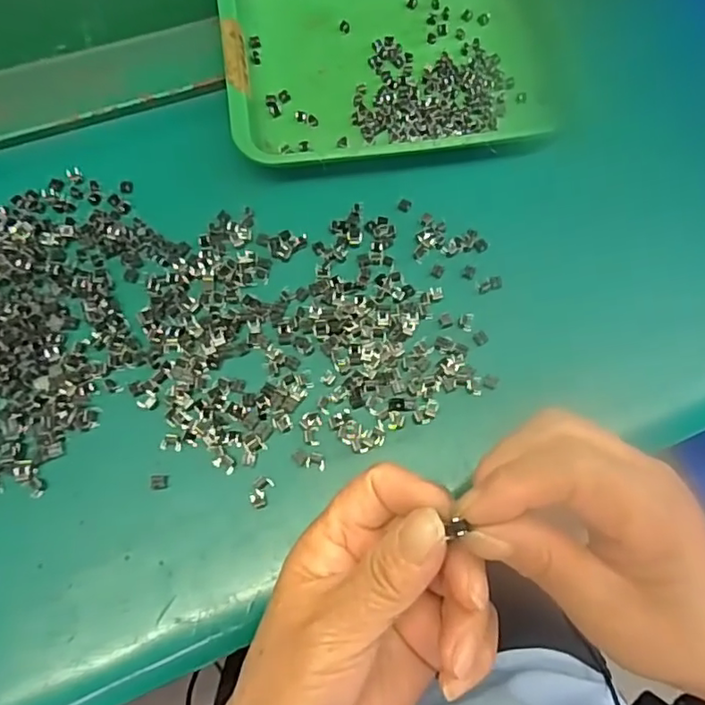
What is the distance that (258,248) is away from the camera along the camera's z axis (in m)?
0.330

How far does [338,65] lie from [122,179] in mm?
150

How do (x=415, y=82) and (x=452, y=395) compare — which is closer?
(x=452, y=395)

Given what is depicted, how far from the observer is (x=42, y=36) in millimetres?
393

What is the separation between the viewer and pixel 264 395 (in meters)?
0.302

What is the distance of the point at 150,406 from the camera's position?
0.986ft

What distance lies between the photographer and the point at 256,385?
0.304m

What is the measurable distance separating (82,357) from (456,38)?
299mm

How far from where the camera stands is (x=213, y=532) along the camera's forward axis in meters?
0.281

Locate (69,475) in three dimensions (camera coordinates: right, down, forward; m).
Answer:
(-0.132, 0.057, 0.292)

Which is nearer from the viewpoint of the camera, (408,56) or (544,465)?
(544,465)

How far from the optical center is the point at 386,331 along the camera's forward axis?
0.311 metres

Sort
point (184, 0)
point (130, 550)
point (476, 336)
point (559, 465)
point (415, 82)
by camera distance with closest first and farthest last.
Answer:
1. point (559, 465)
2. point (130, 550)
3. point (476, 336)
4. point (415, 82)
5. point (184, 0)

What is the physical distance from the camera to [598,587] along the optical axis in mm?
200

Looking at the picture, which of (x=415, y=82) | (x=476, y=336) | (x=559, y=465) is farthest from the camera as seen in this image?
(x=415, y=82)

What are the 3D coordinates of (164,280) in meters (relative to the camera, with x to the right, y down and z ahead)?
(-0.100, -0.039, 0.323)

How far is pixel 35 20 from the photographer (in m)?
0.395

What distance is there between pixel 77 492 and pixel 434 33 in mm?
338

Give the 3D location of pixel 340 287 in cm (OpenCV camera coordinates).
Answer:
(-0.6, -3.6, 32.1)

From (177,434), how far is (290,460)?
0.056 metres

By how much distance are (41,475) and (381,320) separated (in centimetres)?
17.8

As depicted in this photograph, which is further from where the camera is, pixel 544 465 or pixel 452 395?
pixel 452 395
